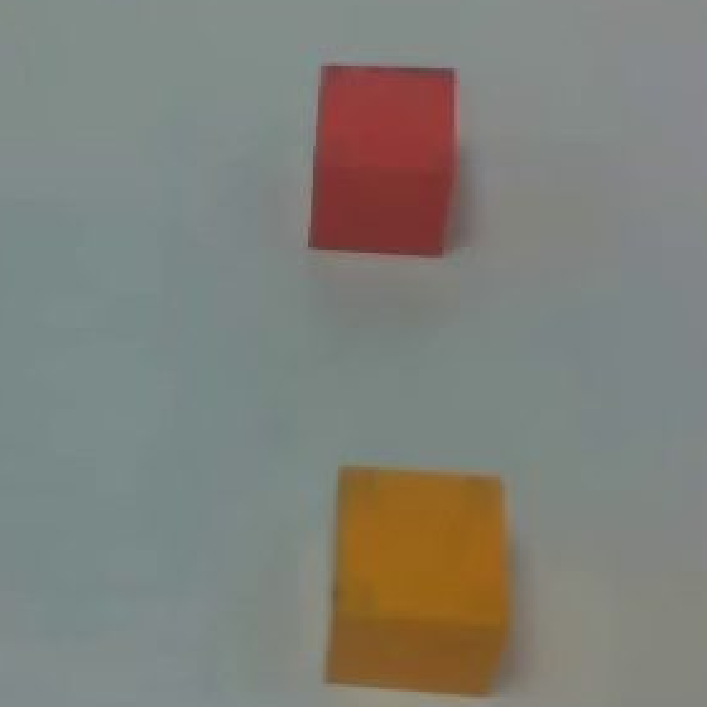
In reality, the red block at (382, 157) is 1.6 in wide.
Between the orange block at (415, 576) and the red block at (382, 157), the one that comes first in depth is the orange block.
